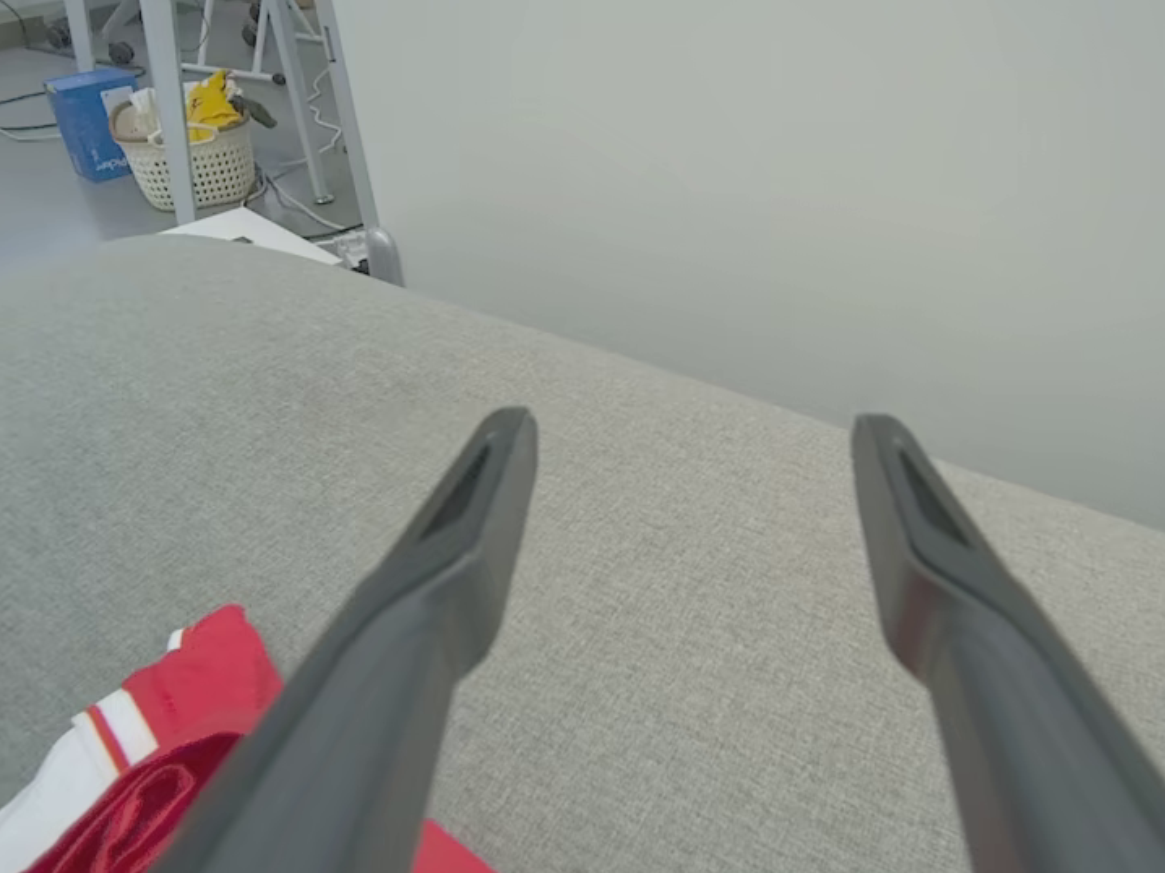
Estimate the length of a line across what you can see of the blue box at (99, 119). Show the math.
True size ≈ 22.9 cm
Edge pixels: (88, 71), (113, 178)
Apparent size = √((113 - 88)² + (178 - 71)²) = 110 px
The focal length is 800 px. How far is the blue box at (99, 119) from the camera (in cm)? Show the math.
Distance from the camera = focal length × true size / apparent size = 800 × 22.9 / 110 = 166.5 cm
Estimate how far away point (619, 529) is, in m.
0.357
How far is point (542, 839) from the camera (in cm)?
24.7
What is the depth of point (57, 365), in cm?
46.1
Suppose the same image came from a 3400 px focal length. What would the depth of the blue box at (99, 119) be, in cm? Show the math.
Distance from the camera = focal length × true size / apparent size = 3400 × 22.9 / 110 = 707.8 cm
